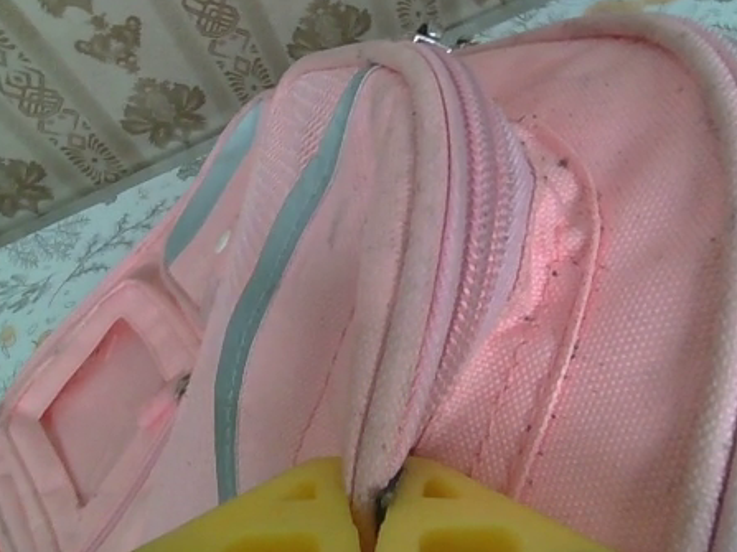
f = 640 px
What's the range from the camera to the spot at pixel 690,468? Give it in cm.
Roughly 8.3 centimeters.

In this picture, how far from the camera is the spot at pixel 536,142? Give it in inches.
Roughly 4.6 inches.

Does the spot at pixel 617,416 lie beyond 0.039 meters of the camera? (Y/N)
Y.

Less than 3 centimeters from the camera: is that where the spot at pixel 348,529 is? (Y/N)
N.

